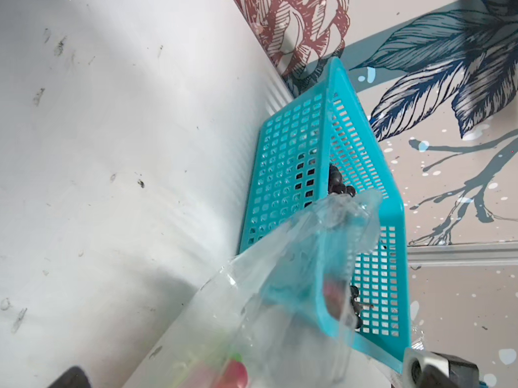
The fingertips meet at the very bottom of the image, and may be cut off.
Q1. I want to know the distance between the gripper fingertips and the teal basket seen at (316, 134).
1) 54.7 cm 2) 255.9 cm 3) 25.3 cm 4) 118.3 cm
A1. 3

